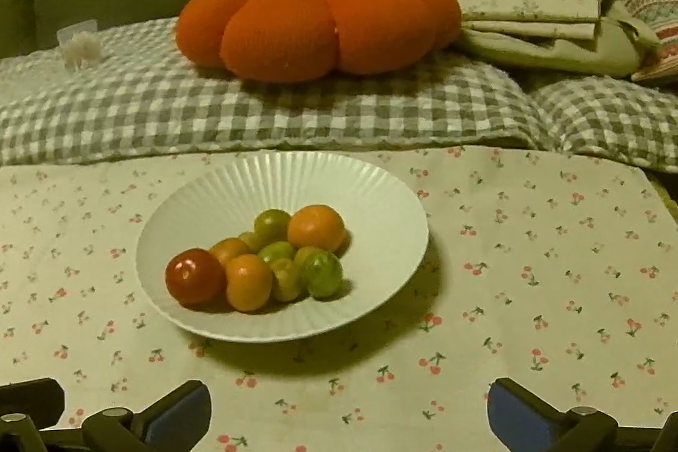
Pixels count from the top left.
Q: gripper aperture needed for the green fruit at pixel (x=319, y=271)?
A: Roughly 2.6cm.
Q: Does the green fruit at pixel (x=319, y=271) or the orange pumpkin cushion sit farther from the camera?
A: That would be the orange pumpkin cushion.
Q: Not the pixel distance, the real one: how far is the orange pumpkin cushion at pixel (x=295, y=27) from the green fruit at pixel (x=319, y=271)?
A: About 28.6cm.
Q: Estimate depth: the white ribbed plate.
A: That's 37.5cm.
